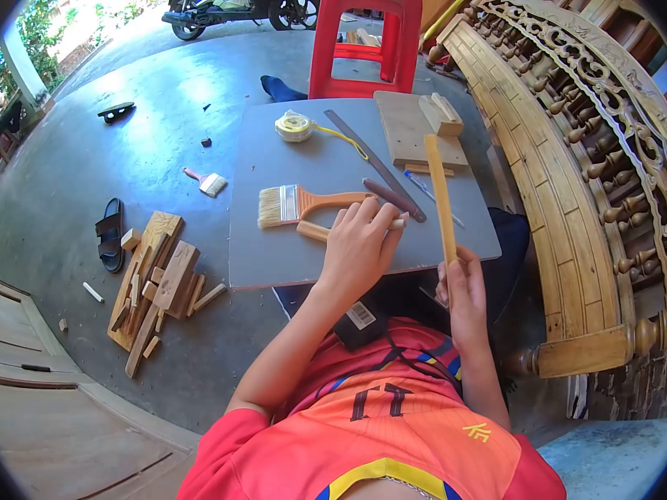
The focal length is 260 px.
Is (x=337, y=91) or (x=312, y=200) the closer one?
(x=312, y=200)

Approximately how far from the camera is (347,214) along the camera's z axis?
332 millimetres

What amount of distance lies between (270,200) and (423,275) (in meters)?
0.287

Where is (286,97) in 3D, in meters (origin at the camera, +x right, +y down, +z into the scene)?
(-0.163, -0.522, 0.755)

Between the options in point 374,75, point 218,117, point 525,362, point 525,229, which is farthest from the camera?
point 374,75

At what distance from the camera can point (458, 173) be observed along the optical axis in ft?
1.445

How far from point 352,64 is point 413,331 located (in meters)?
1.190

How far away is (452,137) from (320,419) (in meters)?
0.547

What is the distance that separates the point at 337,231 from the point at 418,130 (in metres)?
0.300

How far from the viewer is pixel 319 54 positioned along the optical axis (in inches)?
23.16

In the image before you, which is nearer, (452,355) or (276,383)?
(276,383)

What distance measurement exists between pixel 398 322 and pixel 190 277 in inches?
18.49

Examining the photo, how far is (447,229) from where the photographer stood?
0.293 meters

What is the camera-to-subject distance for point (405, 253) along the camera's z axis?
38.5cm

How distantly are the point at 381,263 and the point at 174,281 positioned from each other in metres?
0.469

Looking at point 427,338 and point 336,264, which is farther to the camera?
point 427,338

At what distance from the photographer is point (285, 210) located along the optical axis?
15.15 inches

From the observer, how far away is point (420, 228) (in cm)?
39.9

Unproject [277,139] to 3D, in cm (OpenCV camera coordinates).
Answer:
(-10.7, -20.8, 44.6)

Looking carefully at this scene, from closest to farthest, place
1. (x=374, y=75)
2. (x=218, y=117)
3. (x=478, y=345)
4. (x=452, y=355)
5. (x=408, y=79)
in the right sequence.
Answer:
(x=478, y=345) < (x=452, y=355) < (x=408, y=79) < (x=218, y=117) < (x=374, y=75)

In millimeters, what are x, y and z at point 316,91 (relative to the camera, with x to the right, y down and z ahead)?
(-54, -492, 689)

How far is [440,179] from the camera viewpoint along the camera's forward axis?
0.923 feet

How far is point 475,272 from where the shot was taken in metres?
0.311
